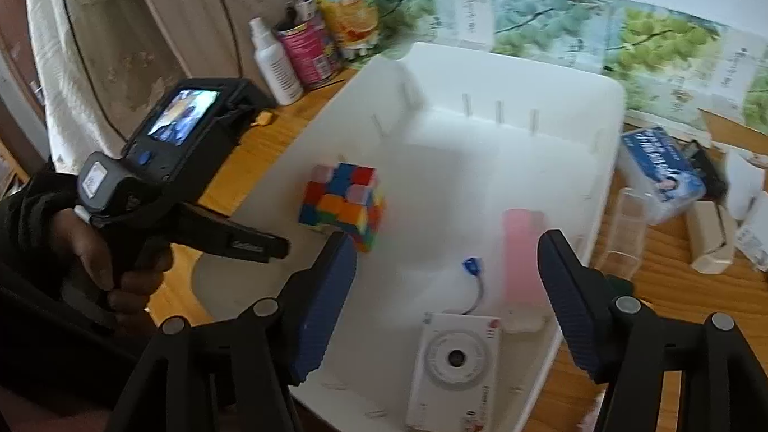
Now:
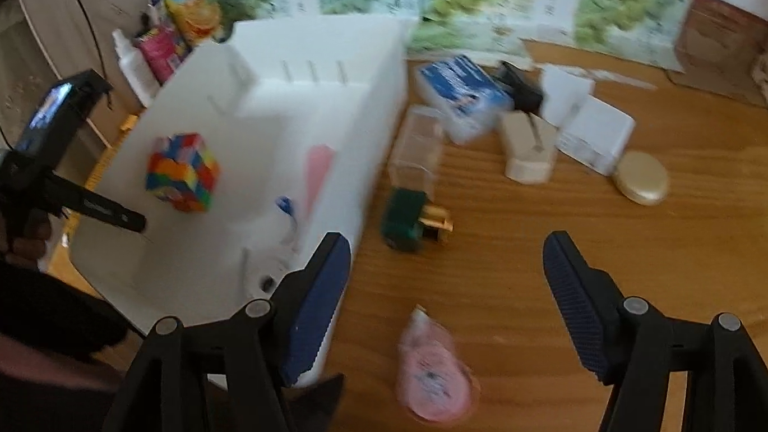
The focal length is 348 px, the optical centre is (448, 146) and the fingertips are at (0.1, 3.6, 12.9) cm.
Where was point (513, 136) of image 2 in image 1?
[705, 228]
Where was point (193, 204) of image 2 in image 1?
[355, 244]
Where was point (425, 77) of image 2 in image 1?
[628, 148]
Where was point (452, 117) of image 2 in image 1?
[655, 200]
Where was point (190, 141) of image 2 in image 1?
[363, 178]
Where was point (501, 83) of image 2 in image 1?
[694, 166]
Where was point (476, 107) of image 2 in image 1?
[676, 192]
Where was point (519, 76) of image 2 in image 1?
[708, 158]
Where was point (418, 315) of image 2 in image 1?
[601, 397]
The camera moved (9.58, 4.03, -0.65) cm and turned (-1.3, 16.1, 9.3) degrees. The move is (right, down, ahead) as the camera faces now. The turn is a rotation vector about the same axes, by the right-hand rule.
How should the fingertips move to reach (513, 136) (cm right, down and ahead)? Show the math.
Same point in image 1: (705, 228)
Lens distortion: too large to triangulate
Estimated depth ≈ 28.3 cm
Right of the camera = (x − centre x) × depth ÷ focal length = (513 − 448) × 28.3 ÷ 348 = 5.3 cm
Down from the camera = (y − centre y) × depth ÷ focal length = (136 − 146) × 28.3 ÷ 348 = -0.8 cm
Offset = (right, down, depth) − fingertips = (5.3, -0.8, 28.3) − (0.1, 3.6, 12.9) = (5.2, -4.4, 15.4) cm
Is that point where the fingertips would close? no
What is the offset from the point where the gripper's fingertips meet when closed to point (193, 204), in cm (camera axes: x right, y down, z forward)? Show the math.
Same point in image 1: (355, 244)
Lens distortion: too large to triangulate
Estimated depth ≈ 25.3 cm
Right of the camera ≈ -23.4 cm
Down from the camera ≈ 5.3 cm
Offset = (right, down, depth) − fingertips = (-23.4, 5.3, 25.3) − (0.1, 3.6, 12.9) = (-23.5, 1.7, 12.4) cm
Is that point where the fingertips would close? no
